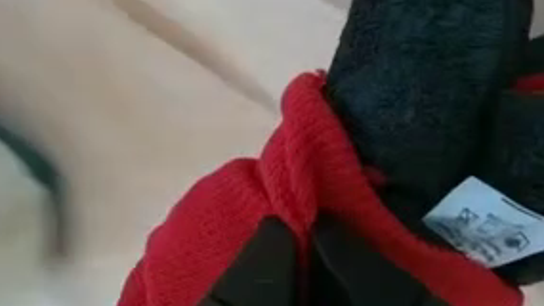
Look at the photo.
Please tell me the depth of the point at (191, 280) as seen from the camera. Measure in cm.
10.8 centimetres.

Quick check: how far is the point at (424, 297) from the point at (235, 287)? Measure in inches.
0.9 inches.

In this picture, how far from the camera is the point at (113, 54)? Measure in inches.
10.5 inches.

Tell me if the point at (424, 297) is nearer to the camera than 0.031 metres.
No.

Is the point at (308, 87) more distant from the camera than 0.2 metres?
No.

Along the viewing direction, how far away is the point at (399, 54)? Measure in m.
0.105 metres.

